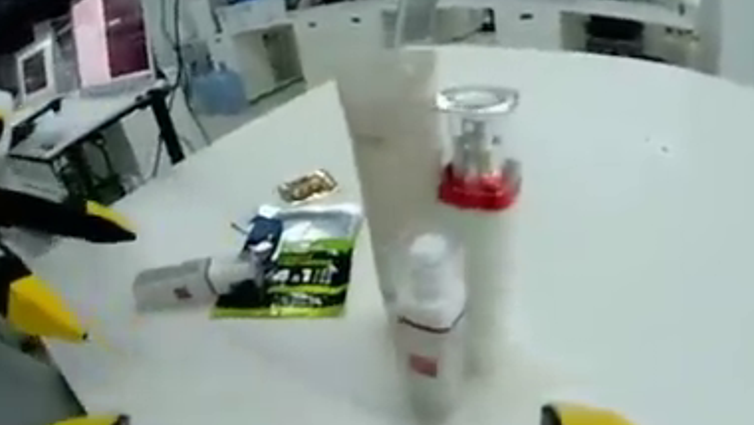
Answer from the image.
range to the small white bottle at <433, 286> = 173 millimetres
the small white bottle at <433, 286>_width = 30 millimetres
